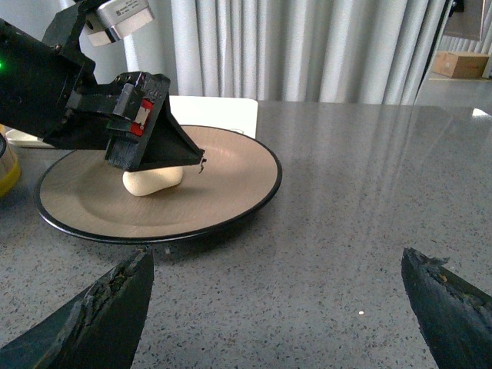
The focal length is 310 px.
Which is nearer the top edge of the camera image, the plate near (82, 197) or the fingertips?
the plate near (82, 197)
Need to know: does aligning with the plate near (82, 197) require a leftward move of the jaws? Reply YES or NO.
YES
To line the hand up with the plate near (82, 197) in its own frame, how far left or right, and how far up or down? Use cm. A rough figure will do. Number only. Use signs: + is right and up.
(-16, -8)
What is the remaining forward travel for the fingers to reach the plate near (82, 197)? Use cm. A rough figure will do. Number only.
16
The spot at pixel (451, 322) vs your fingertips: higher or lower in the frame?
lower
